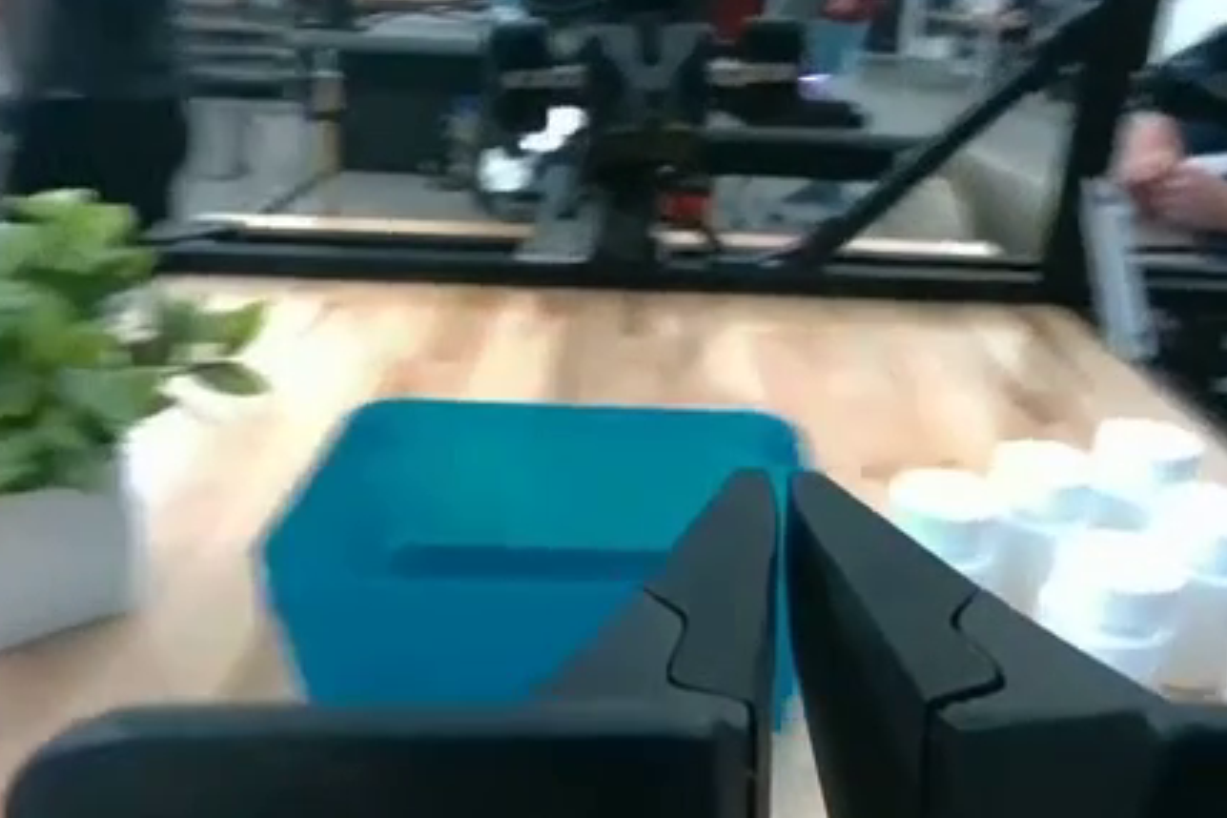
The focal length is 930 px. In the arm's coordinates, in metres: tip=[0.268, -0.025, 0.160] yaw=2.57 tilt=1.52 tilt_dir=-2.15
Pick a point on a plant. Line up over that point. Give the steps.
Plant: at (18, 424)
Going straight down, the gripper lands: below the picture
Gap right in the picture ≈ -0.222 m
Gap up in the picture ≈ 0.168 m
Picture right, in the arm's axes = (cos(yaw), sin(yaw)) = (cos(2.57), sin(2.57)) = (-0.841, 0.541)
Picture up, in the arm's axes = (-sin(yaw), cos(yaw)) = (-0.541, -0.841)
Move = gap right × picture right + gap up × picture up = -0.222 × (-0.841, 0.541) + 0.168 × (-0.541, -0.841) = (0.096, -0.261) m
Target = tip + move = (0.268, -0.025) + (0.096, -0.261) = (0.364, -0.286) m
Distance to move = √(0.096² + (-0.261)²) = 0.278 m
Lined up already (within 0.02 m)? 0.278 ≥ 0.02, so no
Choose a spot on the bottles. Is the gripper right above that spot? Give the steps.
Bottles: at (1116, 553)
Going straight down, the gripper lands: below the picture
Gap right in the picture ≈ 0.142 m
Gap up in the picture ≈ 0.171 m
Picture right, in the arm's axes = (cos(yaw), sin(yaw)) = (cos(2.57), sin(2.57)) = (-0.841, 0.541)
Picture up, in the arm's axes = (-sin(yaw), cos(yaw)) = (-0.541, -0.841)
Move = gap right × picture right + gap up × picture up = 0.142 × (-0.841, 0.541) + 0.171 × (-0.541, -0.841) = (-0.212, -0.067) m
Target = tip + move = (0.268, -0.025) + (-0.212, -0.067) = (0.056, -0.092) m
Distance to move = √((-0.212)² + (-0.067)²) = 0.222 m
Lined up (within 0.02 m)? 0.222 ≥ 0.02, so no
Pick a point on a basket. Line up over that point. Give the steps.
Basket: at (461, 553)
Going straight down, the gripper lands: below the picture
Gap right in the picture ≈ -0.104 m
Gap up in the picture ≈ 0.258 m
Picture right, in the arm's axes = (cos(yaw), sin(yaw)) = (cos(2.57), sin(2.57)) = (-0.841, 0.541)
Picture up, in the arm's axes = (-sin(yaw), cos(yaw)) = (-0.541, -0.841)
Move = gap right × picture right + gap up × picture up = -0.104 × (-0.841, 0.541) + 0.258 × (-0.541, -0.841) = (-0.052, -0.273) m
Target = tip + move = (0.268, -0.025) + (-0.052, -0.273) = (0.216, -0.298) m
Distance to move = √((-0.052)² + (-0.273)²) = 0.278 m
Lined up already (within 0.02 m)? 0.278 ≥ 0.02, so no
